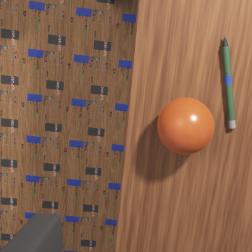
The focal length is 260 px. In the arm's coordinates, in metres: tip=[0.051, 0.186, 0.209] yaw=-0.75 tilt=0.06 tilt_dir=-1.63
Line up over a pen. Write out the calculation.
Pen: at (228, 84)
Where the gripper would land: (163, 126)
Error right in the image ≈ 0.084 m
Error up in the image ≈ 0.040 m
Image right, in the arm's axes = (cos(yaw), sin(yaw)) = (cos(-0.75), sin(-0.75)) = (0.732, -0.682)
Image up, in the arm's axes = (-sin(yaw), cos(yaw)) = (0.682, 0.732)
Move = error right × image right + error up × image up = 0.084 × (0.732, -0.682) + 0.040 × (0.682, 0.732) = (0.089, -0.028) m
Target = tip + move = (0.051, 0.186) + (0.089, -0.028) = (0.140, 0.158) m
Length of the move = √(0.089² + (-0.028)²) = 0.093 m
Lined up before moving (within 0.02 m)? 0.093 ≥ 0.02, so no
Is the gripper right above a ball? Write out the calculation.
Ball: at (185, 126)
Where the gripper would land: (163, 126)
Error right in the image ≈ 0.023 m
Error up in the image ≈ 0.003 m
Image right, in the arm's axes = (cos(yaw), sin(yaw)) = (cos(-0.75), sin(-0.75)) = (0.732, -0.682)
Image up, in the arm's axes = (-sin(yaw), cos(yaw)) = (0.682, 0.732)
Move = error right × image right + error up × image up = 0.023 × (0.732, -0.682) + 0.003 × (0.682, 0.732) = (0.019, -0.013) m
Target = tip + move = (0.051, 0.186) + (0.019, -0.013) = (0.070, 0.173) m
Length of the move = √(0.019² + (-0.013)²) = 0.023 m
Lined up (within 0.02 m)? 0.023 ≥ 0.02, so no
